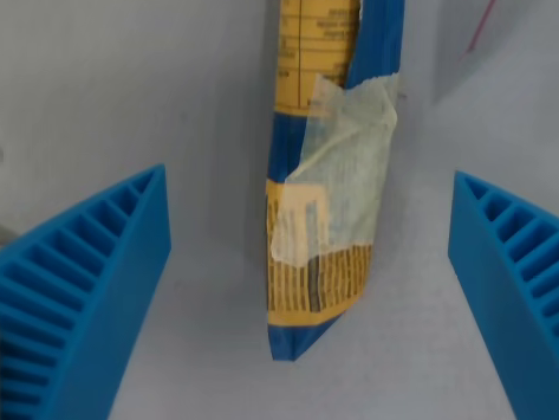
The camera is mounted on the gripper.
Query: Is the blue bag near x=330, y=122 less than 4 inches away from where the picture was taken? Return a boolean.
Result: False
Query: Camera distance of pixel x=103, y=43? (in inches)
Result: 9.1 inches
Query: Pixel x=229, y=234 is how far from the camera? (in inches)
Result: 10.2 inches
Query: Find the depth of pixel x=525, y=186. (in inches)
Result: 9.7 inches
Query: depth of pixel x=364, y=367
(in inches)
Result: 11.0 inches
Query: Which one's further back, pixel x=180, y=224 or pixel x=439, y=13?
Result: Pixel x=180, y=224
Query: What is the true 3D distance from pixel x=229, y=234 to pixel x=180, y=224? (in inches)
Result: 0.7 inches
Query: Compute the norm of the vector from the blue bag near x=330, y=122 to pixel x=439, y=13. (in inches)
Result: 2.1 inches
